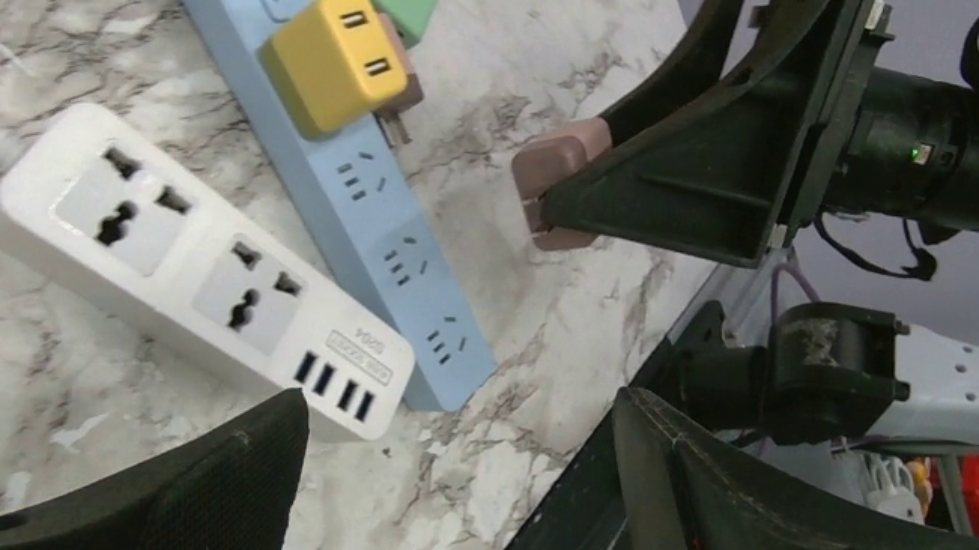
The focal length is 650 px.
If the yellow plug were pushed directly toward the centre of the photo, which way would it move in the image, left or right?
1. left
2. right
2.

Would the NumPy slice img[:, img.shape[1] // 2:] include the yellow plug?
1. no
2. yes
1.

